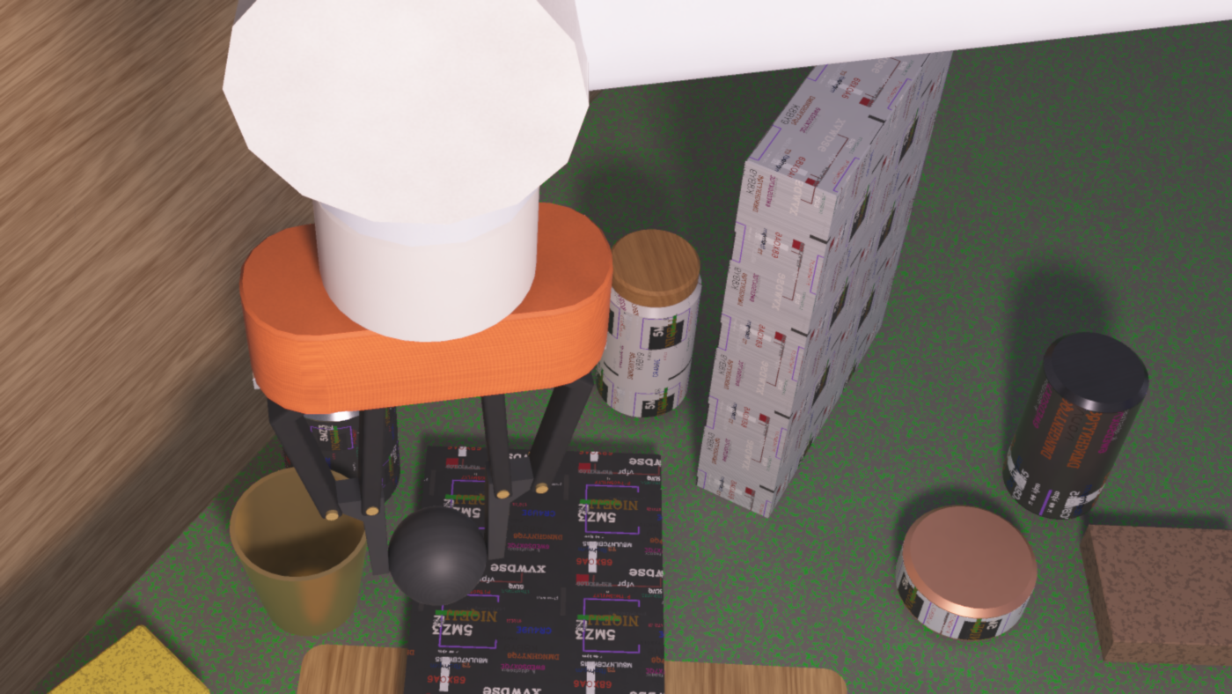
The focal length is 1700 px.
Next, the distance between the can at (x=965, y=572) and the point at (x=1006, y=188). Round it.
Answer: 16 inches
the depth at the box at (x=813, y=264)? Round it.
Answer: 37 inches
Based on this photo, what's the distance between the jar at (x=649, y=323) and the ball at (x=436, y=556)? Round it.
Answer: 18 inches
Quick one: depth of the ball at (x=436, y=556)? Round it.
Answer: 26 inches
